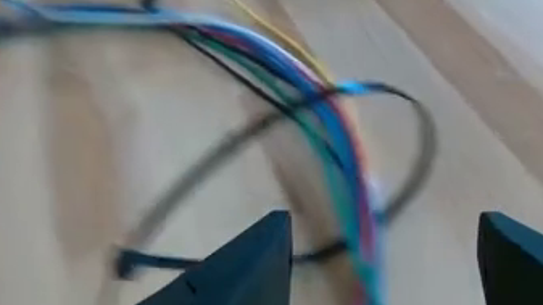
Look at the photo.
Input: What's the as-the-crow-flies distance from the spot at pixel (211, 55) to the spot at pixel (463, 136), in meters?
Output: roughly 0.131 meters
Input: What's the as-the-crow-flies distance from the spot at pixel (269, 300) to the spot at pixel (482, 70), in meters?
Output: roughly 0.182 meters
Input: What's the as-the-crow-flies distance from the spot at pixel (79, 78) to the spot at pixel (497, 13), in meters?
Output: roughly 0.212 meters
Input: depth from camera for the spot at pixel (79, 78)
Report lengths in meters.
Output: Roughly 0.279 meters.
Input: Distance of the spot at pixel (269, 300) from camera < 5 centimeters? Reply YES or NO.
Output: NO
